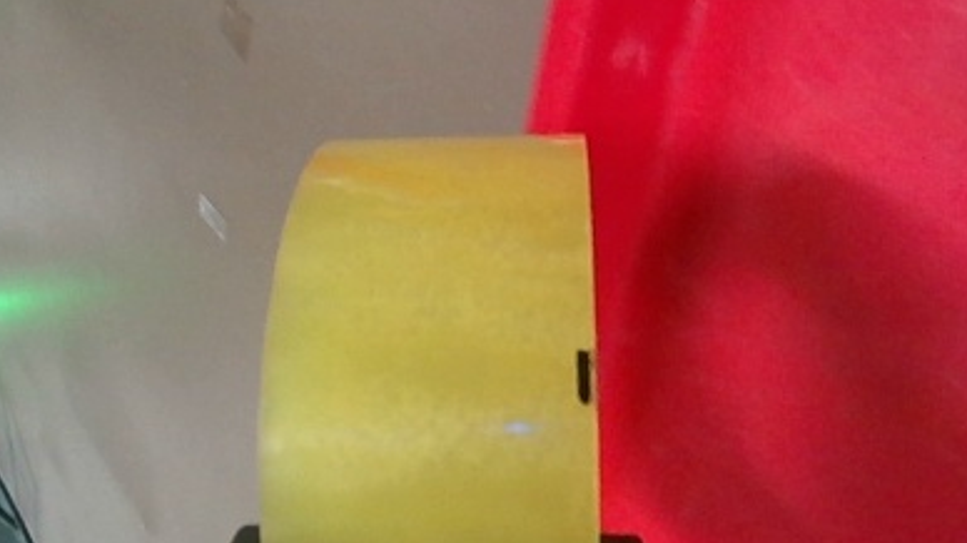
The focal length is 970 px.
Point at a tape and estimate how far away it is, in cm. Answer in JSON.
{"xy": [432, 377], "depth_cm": 13.6}
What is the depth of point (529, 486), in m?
0.132
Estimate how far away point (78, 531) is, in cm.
86.1
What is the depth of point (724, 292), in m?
0.255
